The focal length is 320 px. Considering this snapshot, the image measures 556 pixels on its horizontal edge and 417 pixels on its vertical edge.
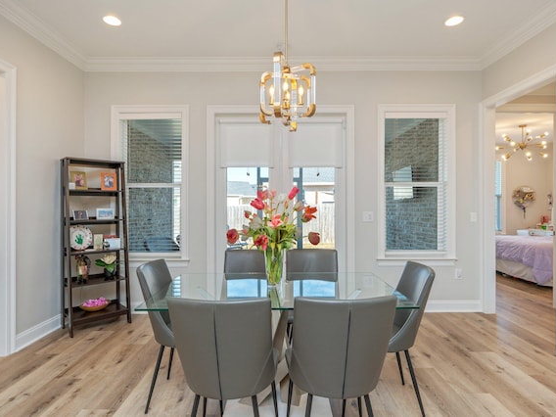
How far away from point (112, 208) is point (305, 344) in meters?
3.08

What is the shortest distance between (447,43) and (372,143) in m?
1.23

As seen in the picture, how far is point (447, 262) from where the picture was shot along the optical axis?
3.72 meters

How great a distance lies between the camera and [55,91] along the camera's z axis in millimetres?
3254

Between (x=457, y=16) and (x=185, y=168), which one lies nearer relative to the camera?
(x=457, y=16)

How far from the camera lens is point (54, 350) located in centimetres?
277

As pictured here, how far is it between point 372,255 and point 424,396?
1754 mm

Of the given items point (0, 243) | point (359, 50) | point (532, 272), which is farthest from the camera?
point (532, 272)

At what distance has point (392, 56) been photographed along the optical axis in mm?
3571

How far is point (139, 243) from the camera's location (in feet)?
12.5

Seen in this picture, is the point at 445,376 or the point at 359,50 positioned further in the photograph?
the point at 359,50

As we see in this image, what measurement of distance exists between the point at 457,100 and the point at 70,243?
4.50 m

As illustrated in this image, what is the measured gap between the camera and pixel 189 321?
1.40 m

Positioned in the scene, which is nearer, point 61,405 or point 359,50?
point 61,405

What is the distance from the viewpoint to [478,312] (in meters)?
3.68

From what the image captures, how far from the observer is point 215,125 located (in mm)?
3766

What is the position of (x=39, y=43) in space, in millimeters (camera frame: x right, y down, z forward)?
(-2271, -1571, 3037)

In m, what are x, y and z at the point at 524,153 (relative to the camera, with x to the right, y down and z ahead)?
(6.18, -1.39, 8.01)

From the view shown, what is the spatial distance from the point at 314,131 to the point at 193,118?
1429mm

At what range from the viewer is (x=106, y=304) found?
3.39m

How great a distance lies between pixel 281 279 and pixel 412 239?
2164 millimetres

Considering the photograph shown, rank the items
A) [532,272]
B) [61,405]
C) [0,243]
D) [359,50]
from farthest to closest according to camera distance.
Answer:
[532,272], [359,50], [0,243], [61,405]

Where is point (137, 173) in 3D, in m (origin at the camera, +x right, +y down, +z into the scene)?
(-1.67, -0.41, 3.79)
